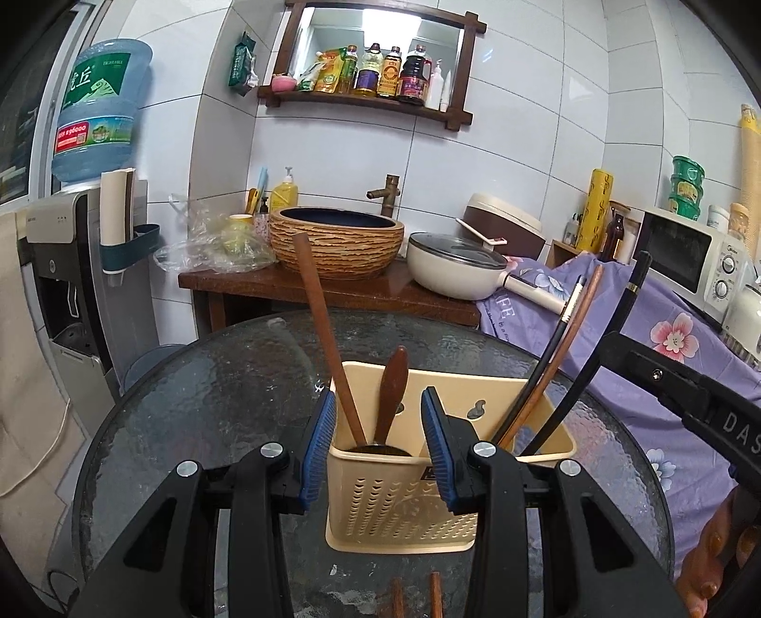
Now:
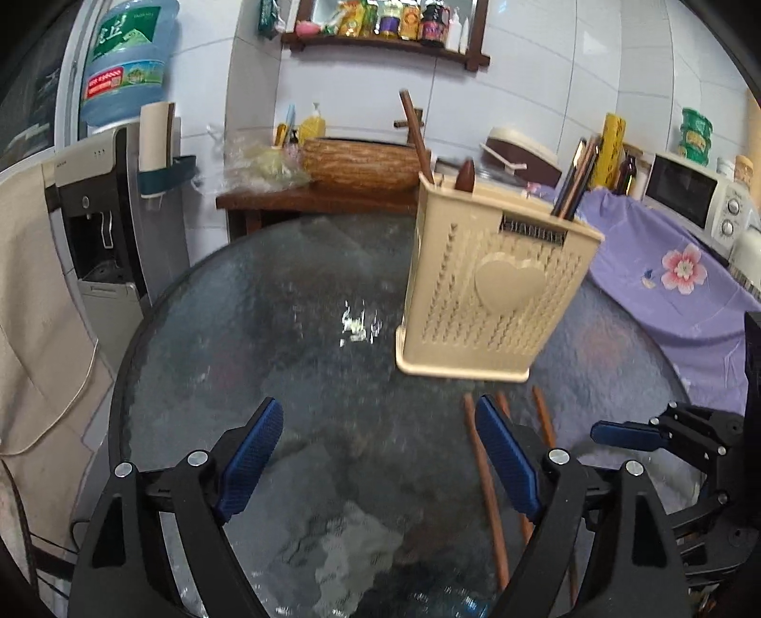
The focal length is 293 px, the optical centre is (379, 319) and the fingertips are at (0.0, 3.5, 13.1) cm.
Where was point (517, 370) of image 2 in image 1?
[459, 544]
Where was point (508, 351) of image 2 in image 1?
[445, 537]
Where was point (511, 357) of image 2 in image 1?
[449, 539]
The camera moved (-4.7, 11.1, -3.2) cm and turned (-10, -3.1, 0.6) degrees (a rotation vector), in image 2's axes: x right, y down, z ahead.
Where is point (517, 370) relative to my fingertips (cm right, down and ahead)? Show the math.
In image 1: (459, 544)
Lens distortion: too large to triangulate
Depth by eye: about 25.1 cm
Right of the camera: about 12.9 cm
Down from the camera: about 4.7 cm
From the fingertips = (right, down, depth) - fingertips = (12.9, 4.7, 25.1) - (0.0, 3.5, 13.1) = (12.9, 1.2, 12.0) cm
Between the fingers? no
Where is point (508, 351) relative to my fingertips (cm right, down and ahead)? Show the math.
In image 1: (445, 537)
Lens distortion: too large to triangulate
Depth by eye: about 23.4 cm
Right of the camera: about 11.1 cm
Down from the camera: about 2.7 cm
From the fingertips = (right, down, depth) - fingertips = (11.1, 2.7, 23.4) - (0.0, 3.5, 13.1) = (11.1, -0.8, 10.3) cm
Between the fingers? no
